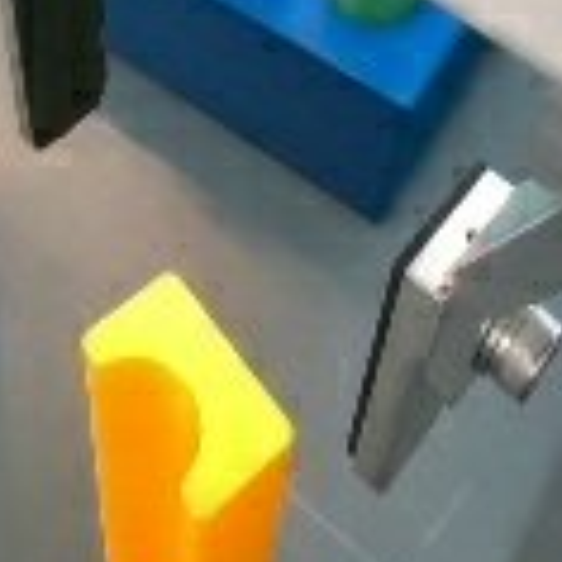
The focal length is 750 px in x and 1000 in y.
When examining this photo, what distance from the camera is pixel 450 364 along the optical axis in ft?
0.388

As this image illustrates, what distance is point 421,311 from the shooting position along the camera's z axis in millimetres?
115

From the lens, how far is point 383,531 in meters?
0.273

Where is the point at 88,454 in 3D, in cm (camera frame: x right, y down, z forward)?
(-7.3, 4.9, 27.2)

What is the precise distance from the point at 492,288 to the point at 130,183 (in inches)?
10.35

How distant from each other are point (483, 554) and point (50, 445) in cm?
16.3

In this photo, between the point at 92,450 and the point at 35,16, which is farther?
the point at 92,450

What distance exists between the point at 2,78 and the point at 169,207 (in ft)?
0.365

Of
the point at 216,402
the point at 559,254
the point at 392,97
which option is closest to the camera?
the point at 559,254

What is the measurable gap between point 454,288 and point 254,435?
0.226 ft

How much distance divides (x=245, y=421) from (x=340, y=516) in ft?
0.382

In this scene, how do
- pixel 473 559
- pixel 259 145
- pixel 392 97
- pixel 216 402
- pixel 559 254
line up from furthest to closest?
pixel 259 145
pixel 392 97
pixel 473 559
pixel 216 402
pixel 559 254

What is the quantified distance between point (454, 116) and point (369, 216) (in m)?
0.075

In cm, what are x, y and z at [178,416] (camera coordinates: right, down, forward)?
(-2.6, 2.6, 18.4)

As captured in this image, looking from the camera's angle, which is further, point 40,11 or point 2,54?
point 2,54

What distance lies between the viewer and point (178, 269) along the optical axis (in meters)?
0.325

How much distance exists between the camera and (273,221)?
13.66 inches

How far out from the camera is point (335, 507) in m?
0.275

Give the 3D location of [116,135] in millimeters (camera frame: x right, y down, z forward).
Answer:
(-81, -53, 365)

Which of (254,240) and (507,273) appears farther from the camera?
(254,240)

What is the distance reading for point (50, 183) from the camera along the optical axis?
0.343 m

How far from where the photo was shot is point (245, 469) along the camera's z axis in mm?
162

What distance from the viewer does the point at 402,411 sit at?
12.6 cm
